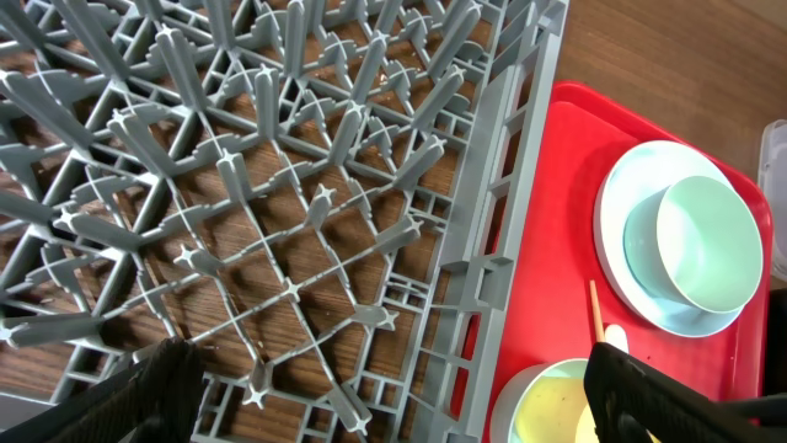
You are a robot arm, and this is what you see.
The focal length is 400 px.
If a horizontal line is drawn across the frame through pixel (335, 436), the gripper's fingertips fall above it.
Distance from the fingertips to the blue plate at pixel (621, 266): 34 centimeters.
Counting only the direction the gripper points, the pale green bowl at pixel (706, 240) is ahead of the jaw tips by 27 centimeters.
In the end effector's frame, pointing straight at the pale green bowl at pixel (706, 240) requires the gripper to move down.
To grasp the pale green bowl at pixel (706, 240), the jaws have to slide right.
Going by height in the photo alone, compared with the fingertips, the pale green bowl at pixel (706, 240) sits higher.
